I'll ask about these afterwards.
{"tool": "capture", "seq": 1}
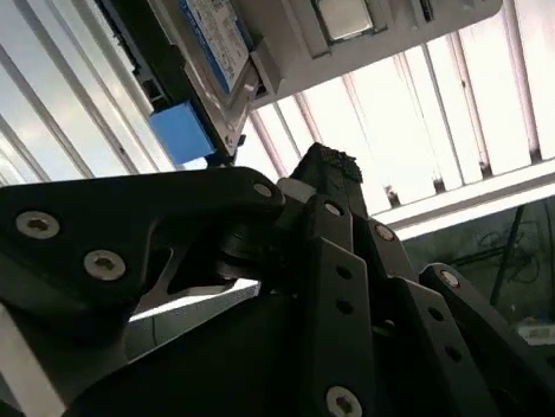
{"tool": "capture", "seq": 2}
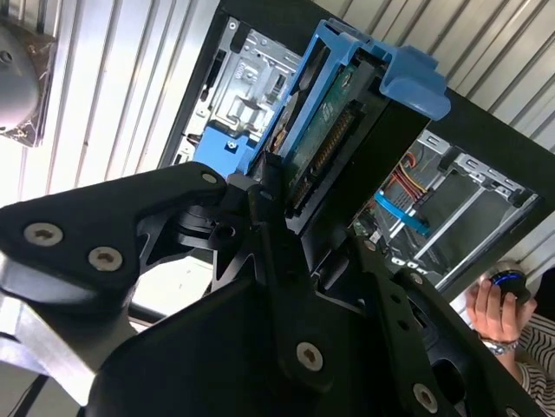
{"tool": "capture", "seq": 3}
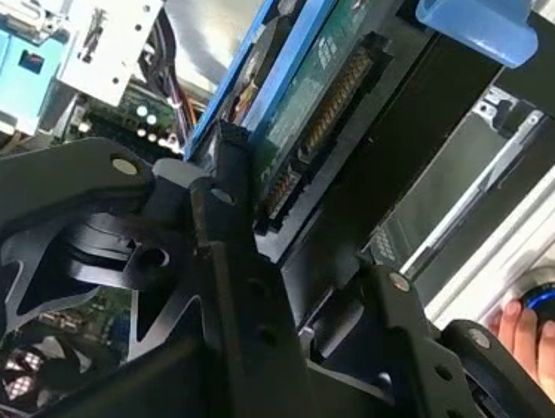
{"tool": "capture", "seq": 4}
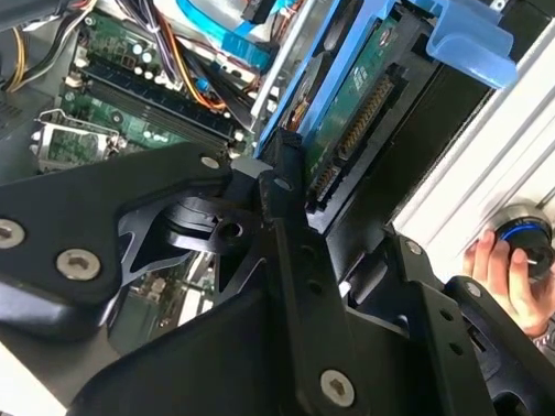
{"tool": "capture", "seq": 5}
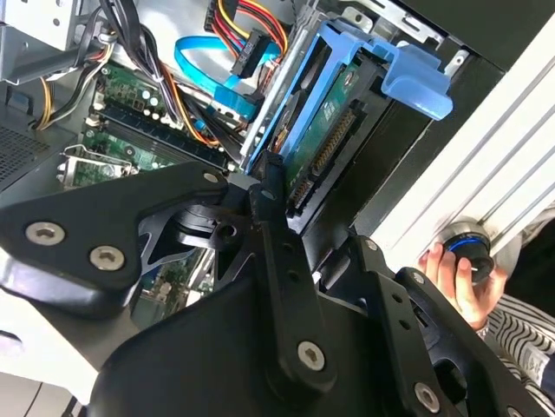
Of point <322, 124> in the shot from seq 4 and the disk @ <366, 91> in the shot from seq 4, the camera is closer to the disk @ <366, 91> in the shot from seq 4.
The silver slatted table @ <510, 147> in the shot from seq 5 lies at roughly 0.391 m from the camera.
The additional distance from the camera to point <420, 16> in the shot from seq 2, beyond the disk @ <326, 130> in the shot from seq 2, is 0.278 m.
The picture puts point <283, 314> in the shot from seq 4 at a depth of 0.075 m.
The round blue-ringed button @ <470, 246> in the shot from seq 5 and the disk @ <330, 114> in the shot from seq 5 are 0.384 m apart.
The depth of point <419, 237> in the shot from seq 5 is 0.460 m.
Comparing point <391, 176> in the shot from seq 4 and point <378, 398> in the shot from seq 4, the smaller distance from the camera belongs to point <378, 398> in the shot from seq 4.
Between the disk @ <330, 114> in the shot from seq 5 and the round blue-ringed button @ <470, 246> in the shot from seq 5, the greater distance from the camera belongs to the round blue-ringed button.
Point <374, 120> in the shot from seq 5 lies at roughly 0.110 m from the camera.
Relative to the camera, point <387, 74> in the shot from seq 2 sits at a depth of 0.098 m.
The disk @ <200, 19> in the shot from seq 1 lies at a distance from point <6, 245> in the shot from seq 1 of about 0.195 m.
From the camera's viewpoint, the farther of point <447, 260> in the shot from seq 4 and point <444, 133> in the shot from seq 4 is point <447, 260> in the shot from seq 4.
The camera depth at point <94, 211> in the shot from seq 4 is 0.079 m.
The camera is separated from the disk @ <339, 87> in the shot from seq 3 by 0.117 m.
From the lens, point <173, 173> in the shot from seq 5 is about 0.101 m away.
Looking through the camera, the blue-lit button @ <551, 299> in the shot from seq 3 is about 0.563 m away.
